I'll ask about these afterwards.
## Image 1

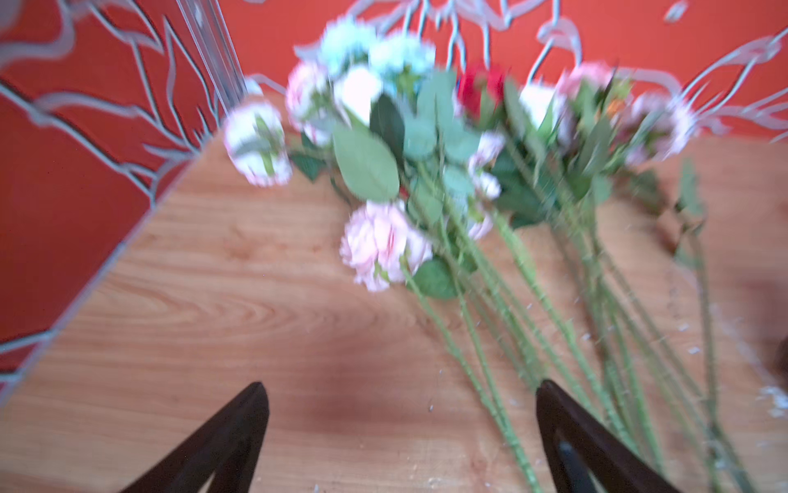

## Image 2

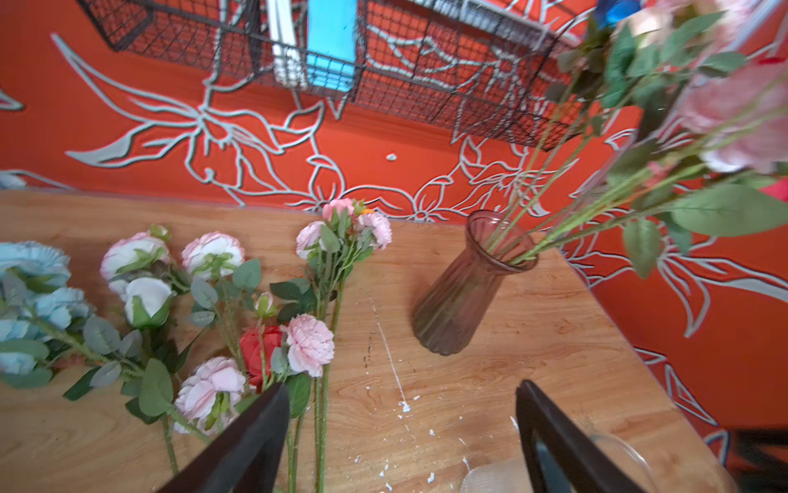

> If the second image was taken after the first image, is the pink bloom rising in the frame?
No
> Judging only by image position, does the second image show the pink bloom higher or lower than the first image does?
Lower
